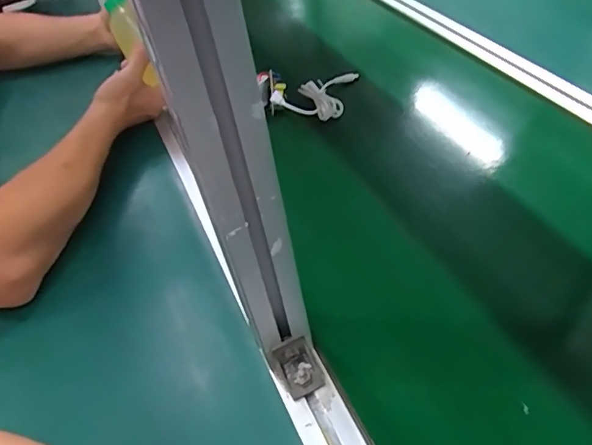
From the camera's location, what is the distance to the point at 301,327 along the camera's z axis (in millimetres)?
377

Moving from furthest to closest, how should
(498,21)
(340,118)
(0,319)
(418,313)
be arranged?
(498,21), (340,118), (0,319), (418,313)

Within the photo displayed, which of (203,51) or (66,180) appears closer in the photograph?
(203,51)

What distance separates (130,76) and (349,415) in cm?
49.2

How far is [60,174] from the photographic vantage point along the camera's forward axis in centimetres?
51.7

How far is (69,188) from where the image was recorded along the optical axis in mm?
526

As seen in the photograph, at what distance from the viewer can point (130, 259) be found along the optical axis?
51.2cm

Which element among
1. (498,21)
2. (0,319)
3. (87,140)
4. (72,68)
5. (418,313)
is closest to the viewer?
(418,313)

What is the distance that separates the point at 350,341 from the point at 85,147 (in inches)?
14.78

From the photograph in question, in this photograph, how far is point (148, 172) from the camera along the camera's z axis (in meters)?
0.61

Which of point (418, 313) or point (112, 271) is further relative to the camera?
point (112, 271)

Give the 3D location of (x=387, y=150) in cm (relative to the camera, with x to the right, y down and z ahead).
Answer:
(12.7, -10.0, 67.8)

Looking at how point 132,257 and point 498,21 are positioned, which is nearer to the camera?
point 132,257

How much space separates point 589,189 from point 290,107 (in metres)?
0.37

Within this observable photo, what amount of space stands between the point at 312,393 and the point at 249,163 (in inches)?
8.16

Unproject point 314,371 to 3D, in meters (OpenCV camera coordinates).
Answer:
(0.014, 0.118, 0.387)

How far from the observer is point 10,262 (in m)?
0.46

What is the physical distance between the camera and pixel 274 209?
0.29m

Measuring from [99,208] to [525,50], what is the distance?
1197mm

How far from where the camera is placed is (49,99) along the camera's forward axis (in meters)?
0.77

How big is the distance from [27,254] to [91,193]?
0.375 ft

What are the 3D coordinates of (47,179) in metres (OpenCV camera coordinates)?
(-0.253, -0.044, 0.498)

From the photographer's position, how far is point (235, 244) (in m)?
0.29
